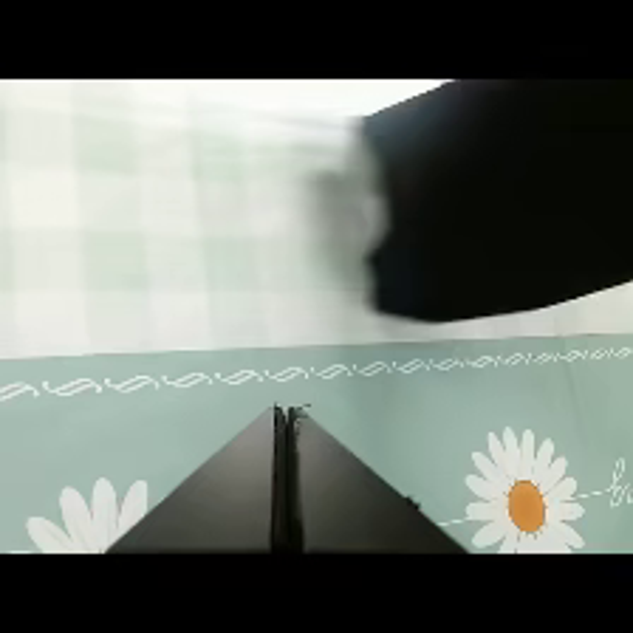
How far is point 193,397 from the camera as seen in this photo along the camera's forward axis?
41.3cm

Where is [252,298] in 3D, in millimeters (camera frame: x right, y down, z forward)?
(-28, -20, 451)

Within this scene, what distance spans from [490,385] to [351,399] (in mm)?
128

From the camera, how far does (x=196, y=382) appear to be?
417 mm

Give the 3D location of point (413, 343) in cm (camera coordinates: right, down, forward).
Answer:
(8.8, 1.2, 50.3)

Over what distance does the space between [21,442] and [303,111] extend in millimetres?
312

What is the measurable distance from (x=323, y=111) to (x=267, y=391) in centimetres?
22.8

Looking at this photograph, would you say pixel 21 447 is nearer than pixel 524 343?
Yes

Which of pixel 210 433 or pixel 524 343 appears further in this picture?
pixel 524 343

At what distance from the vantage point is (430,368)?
0.503 m

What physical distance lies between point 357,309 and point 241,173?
126 millimetres

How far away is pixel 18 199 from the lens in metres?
0.397

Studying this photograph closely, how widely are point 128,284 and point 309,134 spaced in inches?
7.47

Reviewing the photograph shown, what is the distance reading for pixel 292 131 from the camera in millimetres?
504

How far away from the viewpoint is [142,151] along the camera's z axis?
0.443m

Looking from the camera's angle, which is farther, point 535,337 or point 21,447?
point 535,337

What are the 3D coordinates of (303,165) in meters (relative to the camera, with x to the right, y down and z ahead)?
(0.006, -0.120, 0.500)

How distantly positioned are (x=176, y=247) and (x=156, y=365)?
0.080 m

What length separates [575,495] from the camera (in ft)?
1.748

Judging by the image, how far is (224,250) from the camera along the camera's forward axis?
1.479 feet

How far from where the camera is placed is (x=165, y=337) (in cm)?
41.6
